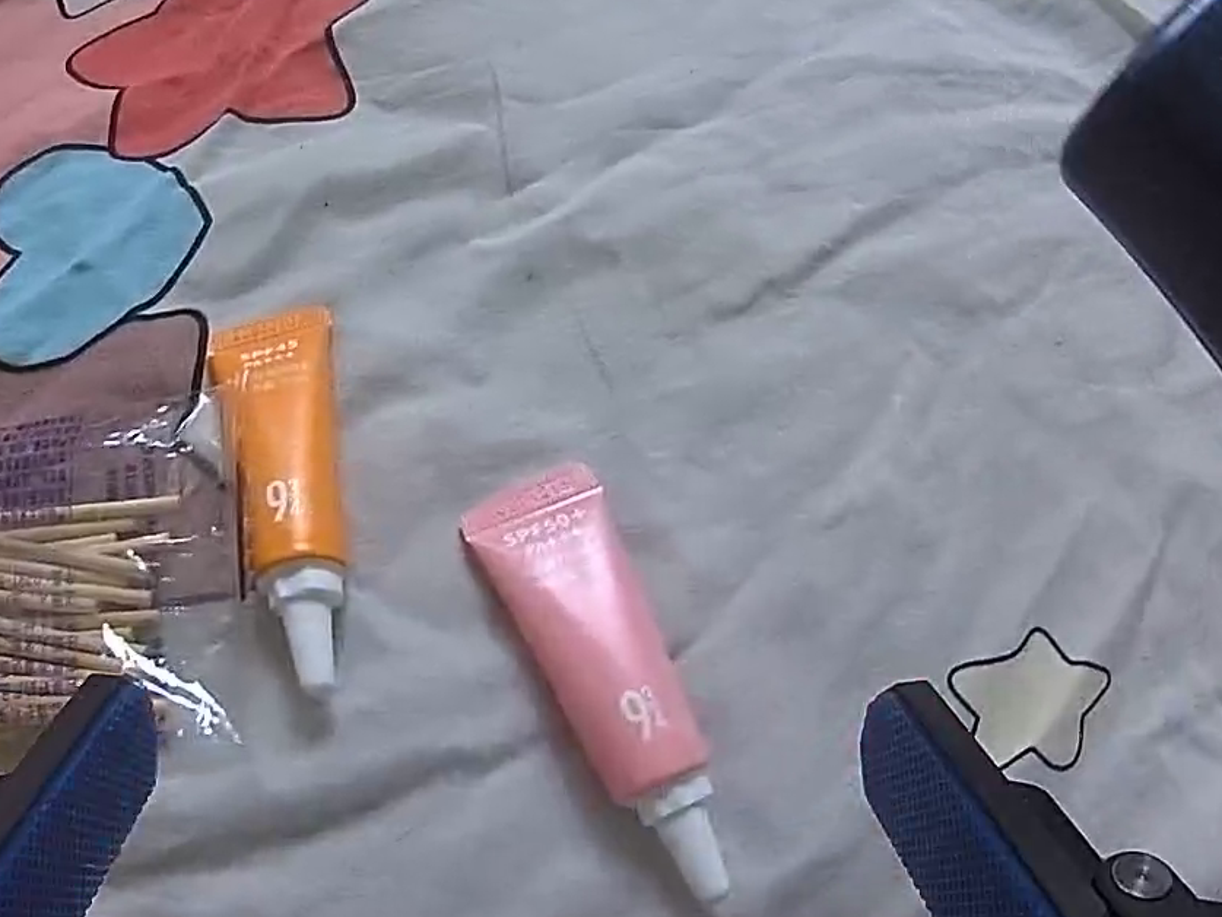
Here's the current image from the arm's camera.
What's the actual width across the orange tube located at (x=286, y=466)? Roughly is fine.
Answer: Around 19mm, I'd say.
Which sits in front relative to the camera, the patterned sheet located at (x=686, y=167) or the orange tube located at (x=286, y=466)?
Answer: The orange tube.
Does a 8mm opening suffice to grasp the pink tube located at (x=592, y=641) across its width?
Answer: nope
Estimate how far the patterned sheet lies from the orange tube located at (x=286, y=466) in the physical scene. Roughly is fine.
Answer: It's about 107mm.
